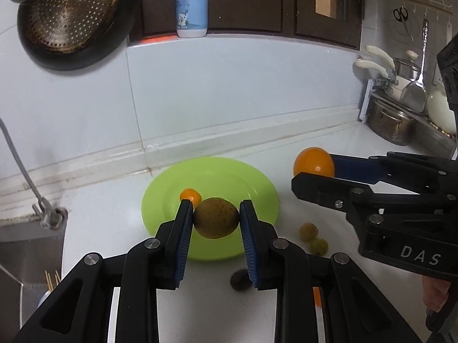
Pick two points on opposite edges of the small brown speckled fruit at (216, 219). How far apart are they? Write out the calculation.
Actual size ≈ 2.3 cm
Edges: (216, 197), (216, 238)
Size in the image = 238 − 197 = 41 px
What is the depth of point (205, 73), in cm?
36.7
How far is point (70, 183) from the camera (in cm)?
35.3
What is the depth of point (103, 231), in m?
0.280
